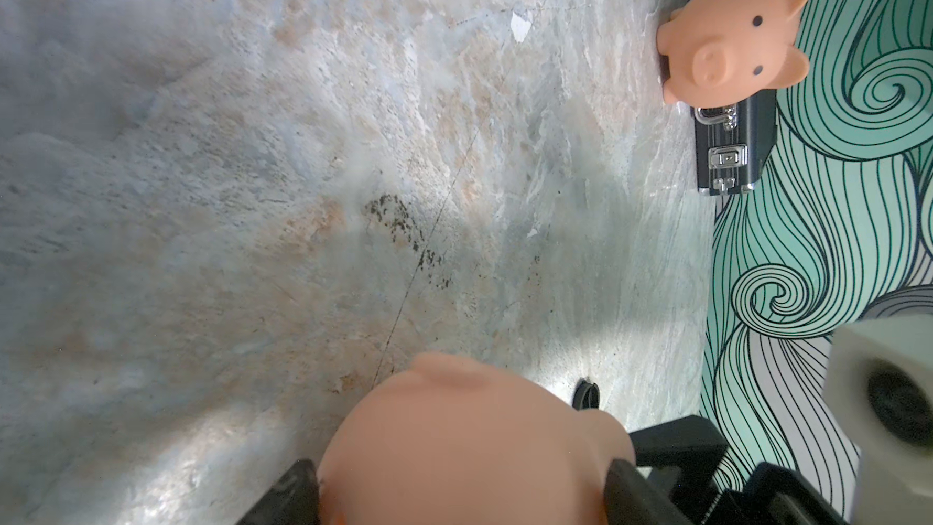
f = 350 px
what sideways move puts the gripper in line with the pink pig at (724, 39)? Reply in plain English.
Best guess: 235 millimeters right.
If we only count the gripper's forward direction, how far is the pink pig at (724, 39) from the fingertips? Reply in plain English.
I'd say 299 millimeters.
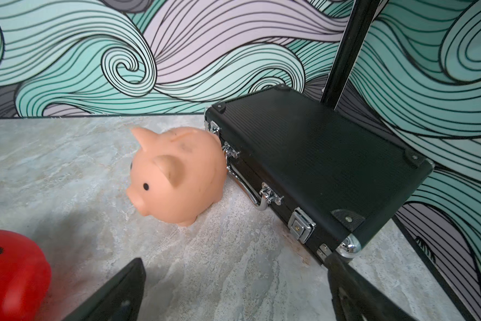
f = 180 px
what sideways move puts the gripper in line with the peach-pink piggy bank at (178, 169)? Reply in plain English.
Best guess: 56 millimeters left.
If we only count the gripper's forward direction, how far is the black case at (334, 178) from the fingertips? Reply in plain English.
I'd say 142 millimeters.
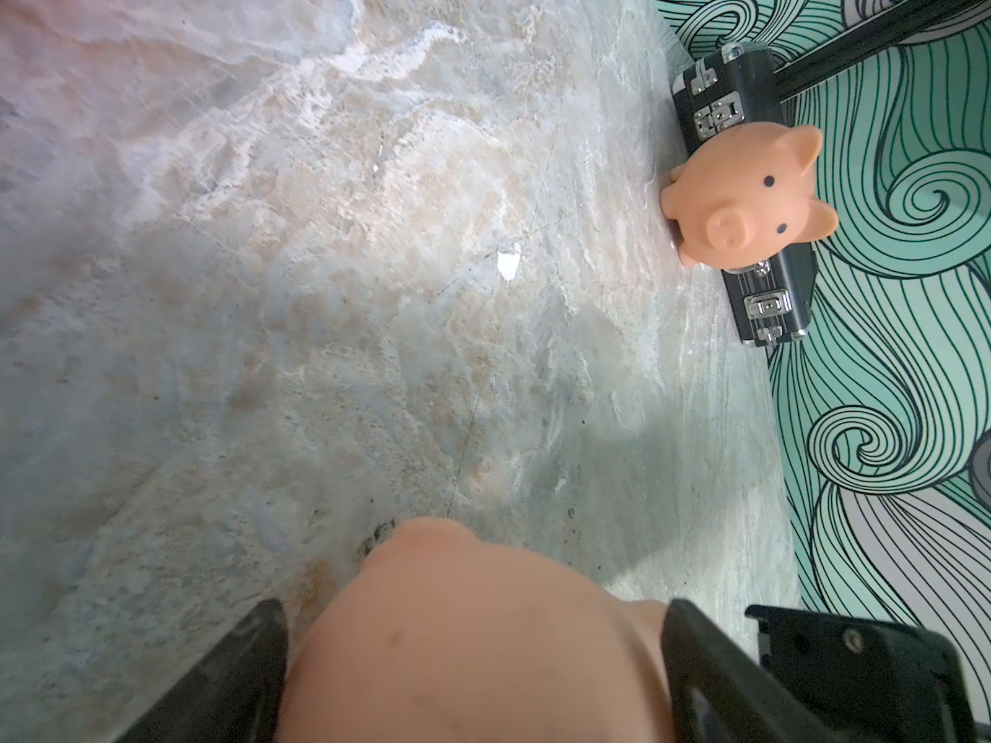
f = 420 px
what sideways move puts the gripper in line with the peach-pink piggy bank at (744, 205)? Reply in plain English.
Best guess: 215 millimeters right.
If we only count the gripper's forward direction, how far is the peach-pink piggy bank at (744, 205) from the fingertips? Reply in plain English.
I'd say 284 millimeters.
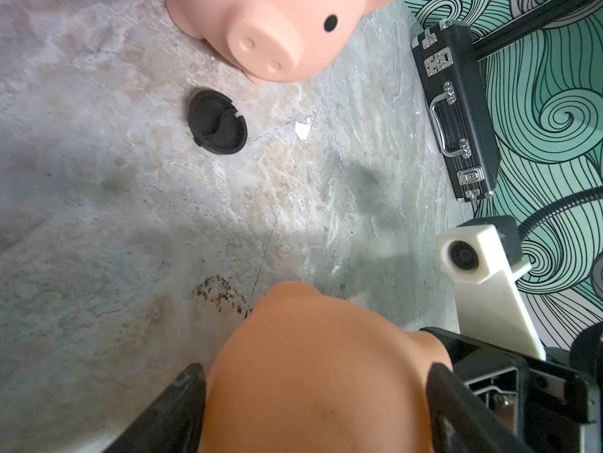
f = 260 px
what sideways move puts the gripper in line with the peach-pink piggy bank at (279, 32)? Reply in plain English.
Best guess: 15 millimeters left.
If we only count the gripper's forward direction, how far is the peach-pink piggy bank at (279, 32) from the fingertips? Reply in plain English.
I'd say 84 millimeters.
